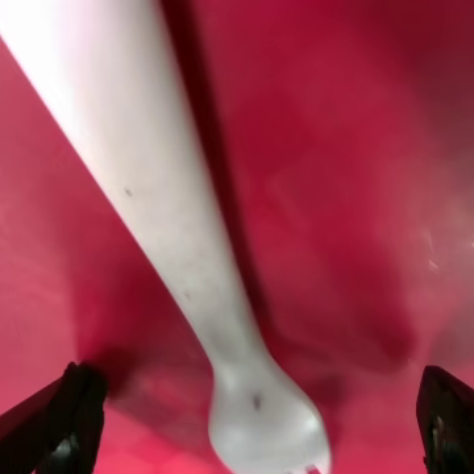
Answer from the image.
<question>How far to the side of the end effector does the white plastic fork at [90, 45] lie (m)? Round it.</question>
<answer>left: 0.02 m</answer>
